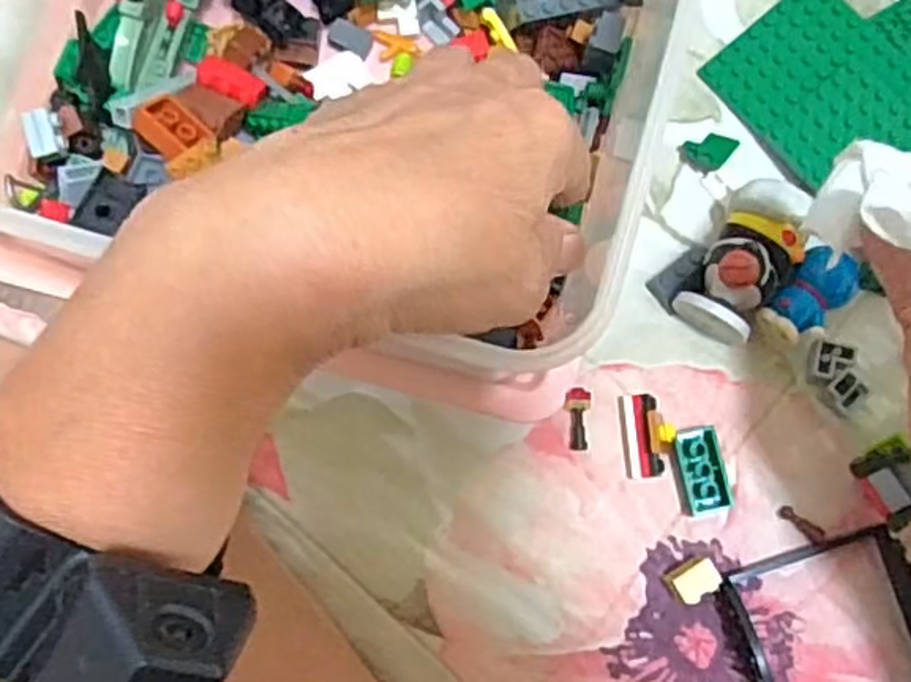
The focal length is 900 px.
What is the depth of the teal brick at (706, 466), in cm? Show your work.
Opposite edges: (691, 427), (712, 515)
Physical span ≈ 3.5 cm
Span in pixels = √((712 - 691)² + (515 - 427)²) = 90 px
Distance from the camera = focal length · physical span / span in pixels = 900 · 3.5 / 90 = 35.0 cm
